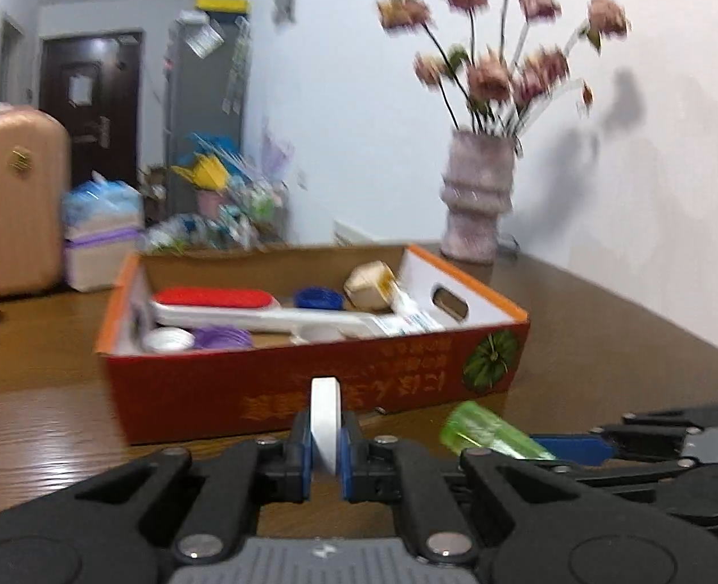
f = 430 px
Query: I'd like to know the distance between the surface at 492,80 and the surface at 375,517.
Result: about 54.5 cm
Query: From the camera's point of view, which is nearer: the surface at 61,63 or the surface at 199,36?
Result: the surface at 199,36
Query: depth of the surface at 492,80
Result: about 51.7 cm
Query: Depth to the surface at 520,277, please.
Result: about 71.7 cm
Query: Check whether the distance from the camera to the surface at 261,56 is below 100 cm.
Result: no
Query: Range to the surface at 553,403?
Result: about 35.4 cm
